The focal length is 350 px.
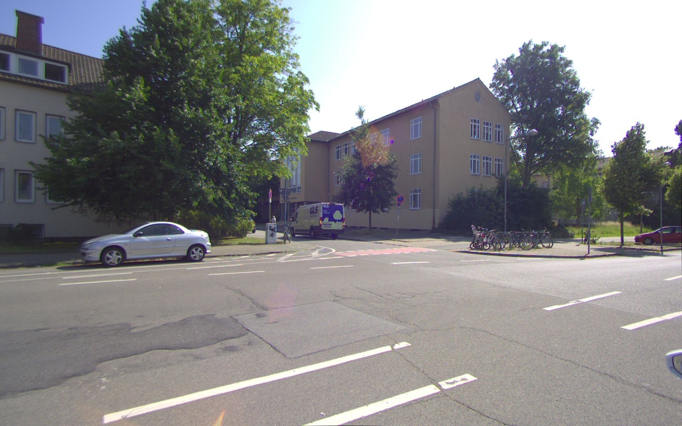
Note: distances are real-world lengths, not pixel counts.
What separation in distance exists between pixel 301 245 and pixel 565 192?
167 feet

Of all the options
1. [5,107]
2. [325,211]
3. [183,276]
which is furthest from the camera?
[325,211]

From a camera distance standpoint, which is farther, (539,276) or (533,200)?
(533,200)

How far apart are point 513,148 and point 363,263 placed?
39669 millimetres

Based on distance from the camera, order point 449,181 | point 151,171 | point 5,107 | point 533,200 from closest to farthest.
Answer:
1. point 151,171
2. point 5,107
3. point 533,200
4. point 449,181

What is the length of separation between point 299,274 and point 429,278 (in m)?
3.07

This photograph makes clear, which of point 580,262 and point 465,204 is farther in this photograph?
point 465,204

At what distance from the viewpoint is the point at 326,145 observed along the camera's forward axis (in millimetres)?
53023

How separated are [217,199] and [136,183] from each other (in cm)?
376

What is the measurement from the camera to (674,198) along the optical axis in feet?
94.4

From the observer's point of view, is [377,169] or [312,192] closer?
[377,169]

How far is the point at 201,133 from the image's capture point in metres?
15.6

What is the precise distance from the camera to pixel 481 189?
2990 centimetres

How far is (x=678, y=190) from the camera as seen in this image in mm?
28681

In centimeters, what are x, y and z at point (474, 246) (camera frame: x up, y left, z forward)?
(-157, -696, 1858)

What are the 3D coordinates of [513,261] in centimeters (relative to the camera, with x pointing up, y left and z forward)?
(-155, -594, 1223)

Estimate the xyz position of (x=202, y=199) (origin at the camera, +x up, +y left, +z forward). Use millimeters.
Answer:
(724, 6650, 16483)

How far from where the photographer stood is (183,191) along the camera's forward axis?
608 inches

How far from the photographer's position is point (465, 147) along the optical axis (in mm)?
35845

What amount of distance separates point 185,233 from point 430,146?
27.6 metres

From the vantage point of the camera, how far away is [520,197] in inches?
1160

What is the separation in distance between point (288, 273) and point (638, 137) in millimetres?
24549

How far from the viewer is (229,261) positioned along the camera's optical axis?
1149cm
